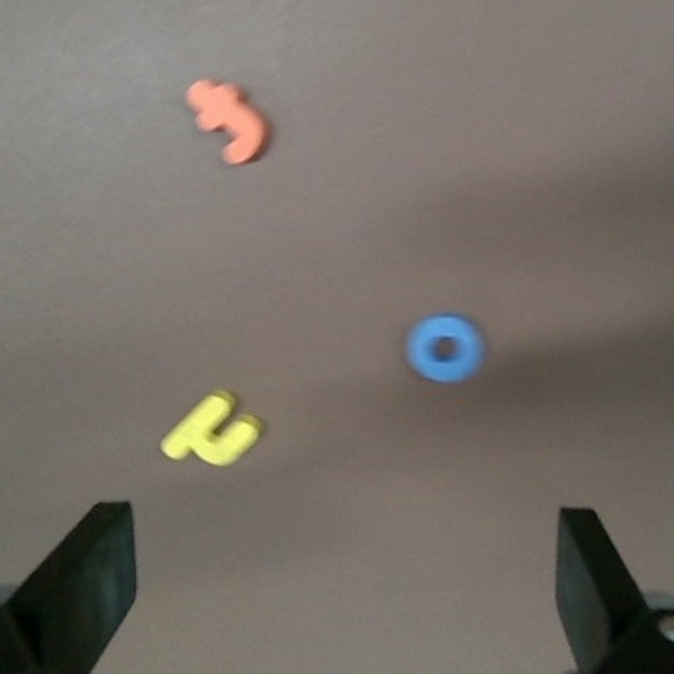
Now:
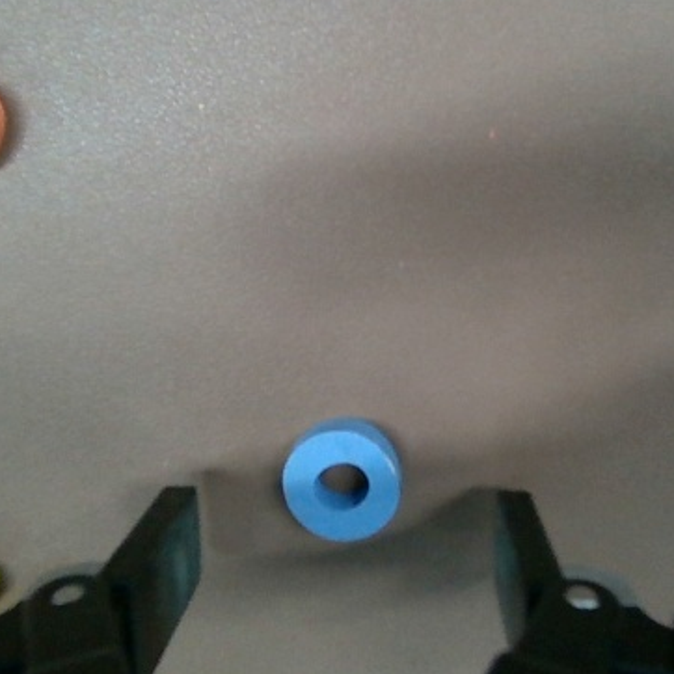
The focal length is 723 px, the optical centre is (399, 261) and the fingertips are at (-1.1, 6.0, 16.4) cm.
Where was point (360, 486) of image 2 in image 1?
[456, 349]
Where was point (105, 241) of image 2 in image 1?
[315, 206]
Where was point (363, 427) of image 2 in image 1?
[457, 318]
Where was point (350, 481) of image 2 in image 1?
[449, 346]
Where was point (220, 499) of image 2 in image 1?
[369, 356]
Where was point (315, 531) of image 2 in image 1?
[425, 374]
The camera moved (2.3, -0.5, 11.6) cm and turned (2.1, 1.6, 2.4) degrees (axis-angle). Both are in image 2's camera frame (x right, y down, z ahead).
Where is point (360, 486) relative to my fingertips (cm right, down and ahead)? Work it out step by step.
In image 1: (456, 349)
Lens distortion: small
Corrected for the turn = (456, 349) rotated by (-2.1, -1.6, -2.4) degrees = (440, 374)
Parallax in y = 374 - 486 = -112 px
Pixels from centre = 374 - 261 = 113 px
Depth = (focal length * move down - pixels from centre * move ahead) / parallax = (723 * (-0.5) - 113 * 11.6) / (-112) = (-361.5 - 1310.8) / (-112) = -1672.3 / (-112) = 14.9 cm
Right of the camera = (x - centre x) * depth / focal length = (360 - 399) * 14.9 / 723 = -0.8 cm
Down from the camera = (y - centre y) * depth / focal length = (486 - 261) * 14.9 / 723 = 4.6 cm
From the fingertips = (right, down, depth) - fingertips = (-0.8, 4.6, 14.9) - (-1.1, 6.0, 16.4) = (0.3, -1.4, -1.5) cm
Would closing now pinch that exact spot? maybe
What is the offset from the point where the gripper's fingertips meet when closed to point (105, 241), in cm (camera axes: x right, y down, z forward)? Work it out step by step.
In image 1: (315, 206)
Lens distortion: small
Corrected for the turn = (315, 206) rotated by (-2.1, -1.6, -2.4) degrees = (293, 236)
Parallax in x = 293 - 105 = 188 px
Pixels from centre = 293 - 399 = -106 px
Depth = (focal length * move right - pixels from centre * move ahead) / parallax = (723 * 2.3 - (-106) * 11.6) / 188 = (1662.9 - (-1229.6)) / 188 = 2892.5 / 188 = 15.4 cm
Right of the camera = (x - centre x) * depth / focal length = (105 - 399) * 15.4 / 723 = -6.3 cm
Down from the camera = (y - centre y) * depth / focal length = (241 - 261) * 15.4 / 723 = -0.4 cm
From the fingertips = (right, down, depth) - fingertips = (-6.3, -0.4, 15.4) - (-1.1, 6.0, 16.4) = (-5.2, -6.4, -1.0) cm
Would closing now pinch that exact spot? no
